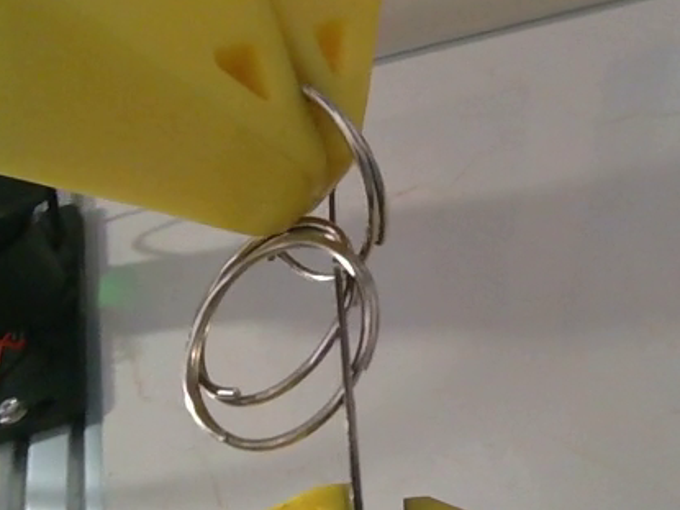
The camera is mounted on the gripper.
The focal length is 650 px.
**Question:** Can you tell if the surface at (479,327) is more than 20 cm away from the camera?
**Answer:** Yes.

